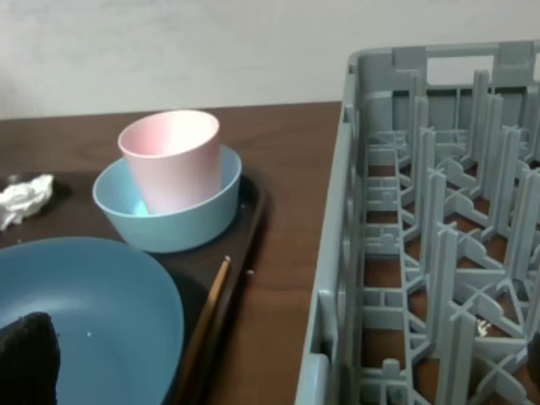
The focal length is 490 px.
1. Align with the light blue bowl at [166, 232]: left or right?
left
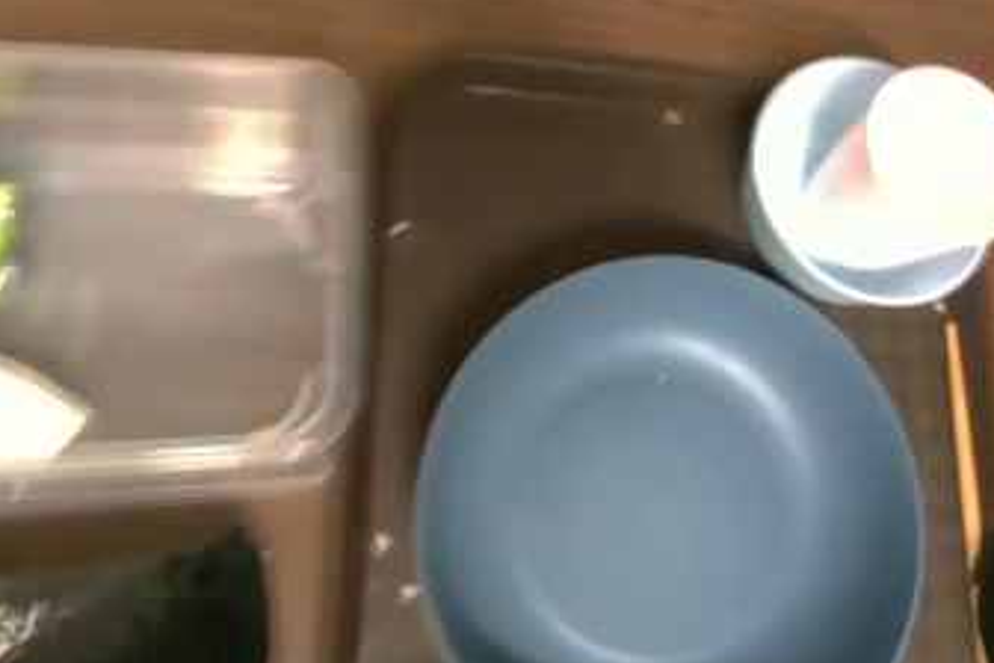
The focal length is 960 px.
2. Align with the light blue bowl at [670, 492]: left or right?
right
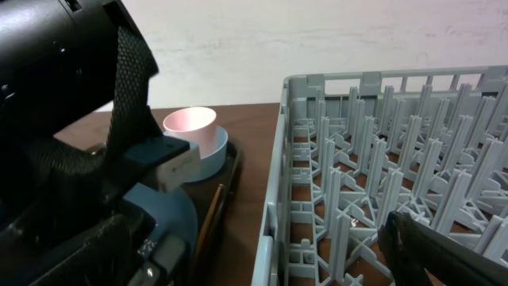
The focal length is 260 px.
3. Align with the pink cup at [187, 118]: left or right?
left
